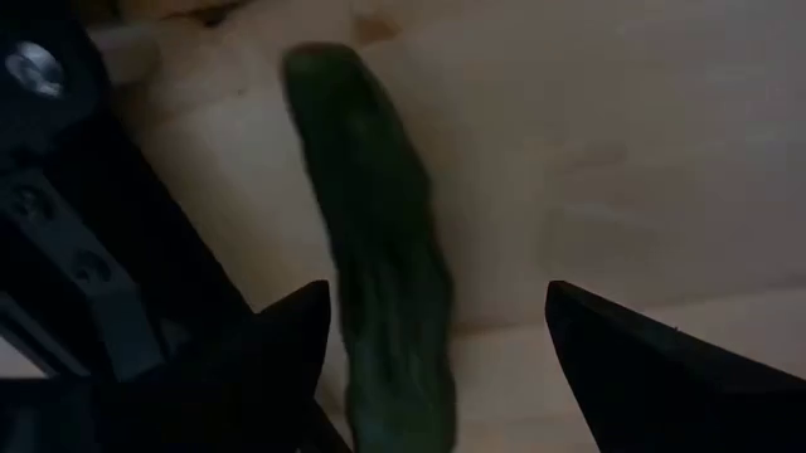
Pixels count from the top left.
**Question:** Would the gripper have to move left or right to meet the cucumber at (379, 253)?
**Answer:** I'd say left.

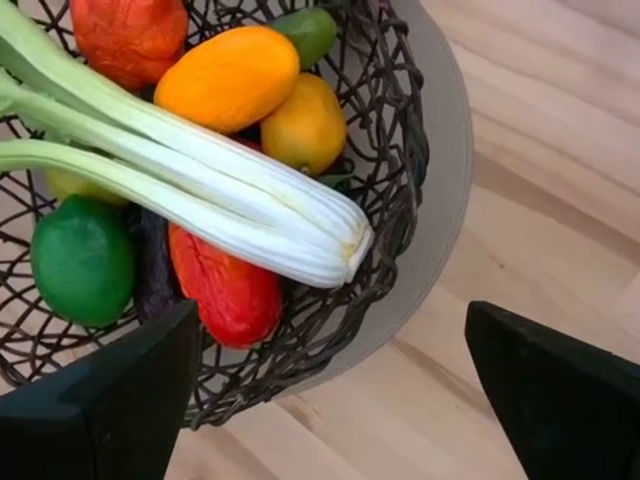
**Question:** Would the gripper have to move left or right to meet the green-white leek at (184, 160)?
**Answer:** I'd say left.

